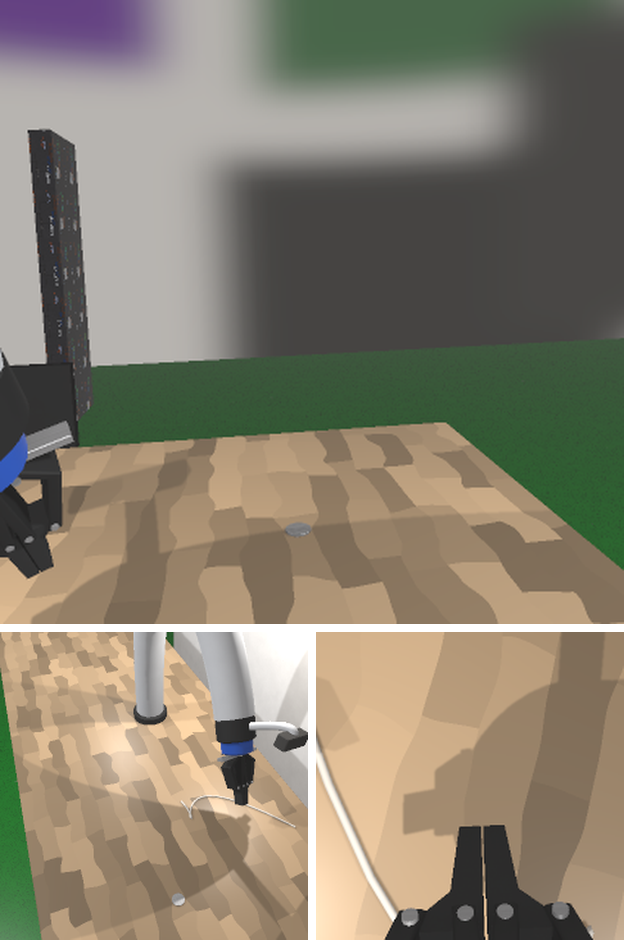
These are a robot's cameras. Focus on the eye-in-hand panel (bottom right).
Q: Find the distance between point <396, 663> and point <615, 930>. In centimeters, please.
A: ~18.5 centimeters
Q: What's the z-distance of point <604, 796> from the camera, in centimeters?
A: ~22.7 centimeters
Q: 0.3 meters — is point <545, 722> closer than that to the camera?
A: Yes
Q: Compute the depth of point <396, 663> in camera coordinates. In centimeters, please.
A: ~19.4 centimeters
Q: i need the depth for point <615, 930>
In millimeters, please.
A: ~234 millimeters
